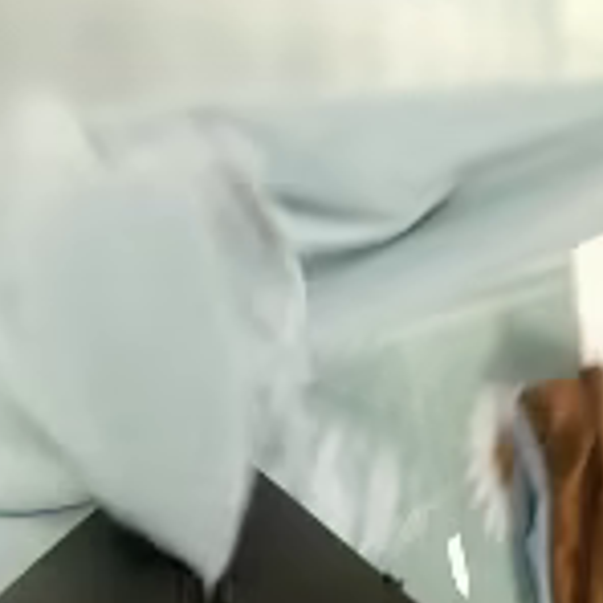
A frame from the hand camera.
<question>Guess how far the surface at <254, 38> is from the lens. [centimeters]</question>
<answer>about 54.8cm</answer>
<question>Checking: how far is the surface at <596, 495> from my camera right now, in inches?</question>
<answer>about 31.9in</answer>
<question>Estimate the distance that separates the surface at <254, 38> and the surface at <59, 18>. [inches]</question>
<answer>about 5.4in</answer>
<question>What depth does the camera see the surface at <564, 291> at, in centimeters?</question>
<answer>about 91.5cm</answer>
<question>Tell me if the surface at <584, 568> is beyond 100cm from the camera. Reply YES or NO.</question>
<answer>NO</answer>
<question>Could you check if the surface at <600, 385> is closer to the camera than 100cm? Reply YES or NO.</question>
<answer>YES</answer>
